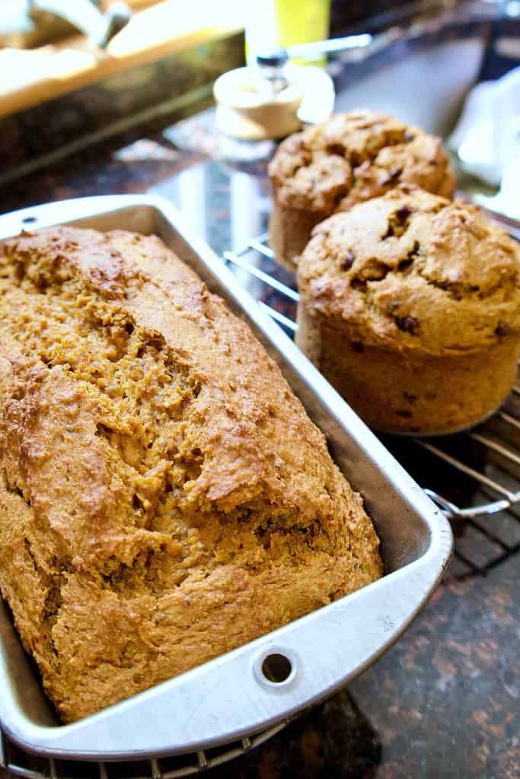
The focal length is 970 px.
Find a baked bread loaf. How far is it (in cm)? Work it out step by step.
Position in the image: (347, 171)
Endpoints: (273, 204), (439, 138)
Apparent size = √((439 - 273)² + (204 - 138)²) = 179 px
Real size ≈ 9.7 cm
Distance from the camera = focal length × real size / apparent size = 970 × 9.7 / 179 = 52.6 cm
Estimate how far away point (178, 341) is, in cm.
39.2
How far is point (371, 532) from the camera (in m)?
0.367
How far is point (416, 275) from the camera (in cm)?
43.1
